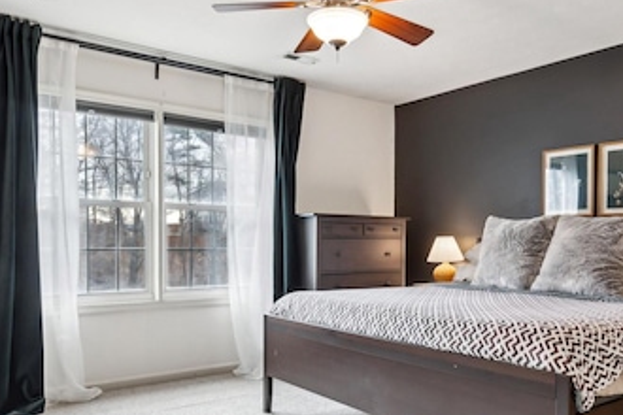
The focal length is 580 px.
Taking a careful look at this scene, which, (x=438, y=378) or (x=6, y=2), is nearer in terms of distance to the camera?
(x=438, y=378)

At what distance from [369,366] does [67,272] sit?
7.08 feet

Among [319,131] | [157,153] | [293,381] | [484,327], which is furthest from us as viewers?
[319,131]

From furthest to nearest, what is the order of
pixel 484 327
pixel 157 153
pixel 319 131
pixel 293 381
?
pixel 319 131 → pixel 157 153 → pixel 293 381 → pixel 484 327

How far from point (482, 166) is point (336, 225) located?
135 cm

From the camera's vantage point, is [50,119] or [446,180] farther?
[446,180]

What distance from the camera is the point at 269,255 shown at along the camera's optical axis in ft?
15.4

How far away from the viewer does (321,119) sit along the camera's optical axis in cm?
520

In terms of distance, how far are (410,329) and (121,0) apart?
244 centimetres

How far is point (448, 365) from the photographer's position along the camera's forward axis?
7.78ft

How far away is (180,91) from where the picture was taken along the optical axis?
4.48 metres

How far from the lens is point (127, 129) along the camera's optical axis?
4335mm

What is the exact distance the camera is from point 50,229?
12.5ft

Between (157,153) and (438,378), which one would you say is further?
(157,153)

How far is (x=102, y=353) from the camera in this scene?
4128mm

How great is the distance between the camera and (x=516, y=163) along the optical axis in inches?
178

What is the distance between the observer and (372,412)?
2786 mm

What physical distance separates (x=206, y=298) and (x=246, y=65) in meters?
1.85

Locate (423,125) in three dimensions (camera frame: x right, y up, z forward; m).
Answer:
(1.07, 0.78, 5.41)

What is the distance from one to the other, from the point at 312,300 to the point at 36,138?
2.04m

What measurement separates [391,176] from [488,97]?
131 cm

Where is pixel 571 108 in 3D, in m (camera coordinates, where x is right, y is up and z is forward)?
(1.92, 0.73, 4.15)

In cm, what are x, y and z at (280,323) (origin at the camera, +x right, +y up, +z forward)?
(-18, -71, 353)
